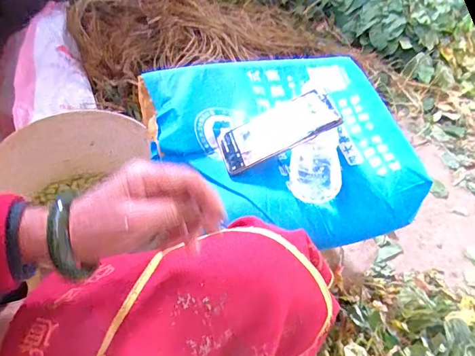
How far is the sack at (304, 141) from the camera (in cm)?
61.0
